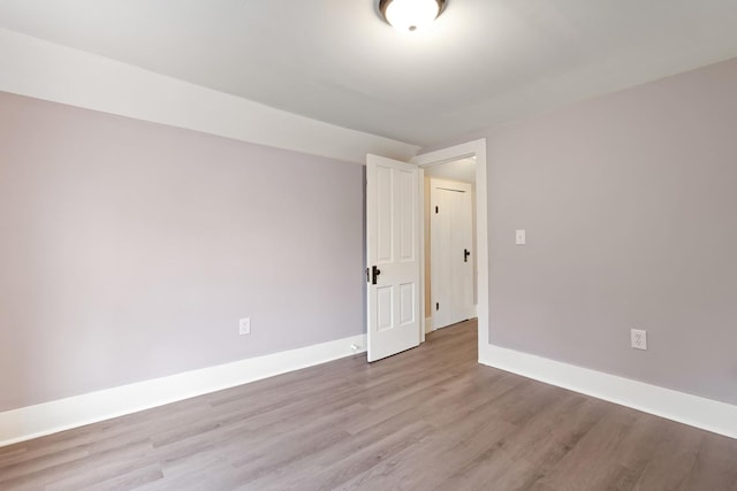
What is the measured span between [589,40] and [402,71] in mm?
1024

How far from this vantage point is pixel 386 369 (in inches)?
117

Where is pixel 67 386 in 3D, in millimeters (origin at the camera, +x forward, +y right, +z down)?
(2023, -1838, 865)

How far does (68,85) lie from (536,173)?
10.8ft

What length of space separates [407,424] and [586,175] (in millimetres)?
2206

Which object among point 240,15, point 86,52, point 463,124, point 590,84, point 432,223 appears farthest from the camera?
point 432,223

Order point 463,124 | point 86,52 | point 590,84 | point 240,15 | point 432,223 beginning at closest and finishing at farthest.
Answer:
point 240,15, point 86,52, point 590,84, point 463,124, point 432,223

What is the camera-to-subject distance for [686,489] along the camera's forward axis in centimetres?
150

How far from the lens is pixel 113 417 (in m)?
2.13

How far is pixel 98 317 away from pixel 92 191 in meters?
0.81

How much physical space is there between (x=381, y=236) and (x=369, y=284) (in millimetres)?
498

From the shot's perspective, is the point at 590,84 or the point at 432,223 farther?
the point at 432,223

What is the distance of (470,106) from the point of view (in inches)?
104

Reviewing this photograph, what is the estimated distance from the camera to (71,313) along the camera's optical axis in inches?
80.5

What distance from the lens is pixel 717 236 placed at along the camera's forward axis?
77.4 inches

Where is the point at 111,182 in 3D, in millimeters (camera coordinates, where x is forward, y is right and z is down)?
(2168, -1683, -414)

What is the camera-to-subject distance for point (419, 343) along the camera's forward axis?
3.68 m

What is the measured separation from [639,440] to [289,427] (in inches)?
79.6

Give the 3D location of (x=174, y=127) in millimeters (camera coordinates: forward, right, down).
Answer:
(2387, -1397, -854)

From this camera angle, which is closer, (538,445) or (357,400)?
(538,445)

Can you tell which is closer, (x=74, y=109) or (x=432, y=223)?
(x=74, y=109)

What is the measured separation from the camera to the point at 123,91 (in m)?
2.09

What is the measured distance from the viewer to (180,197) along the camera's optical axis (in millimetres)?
2420
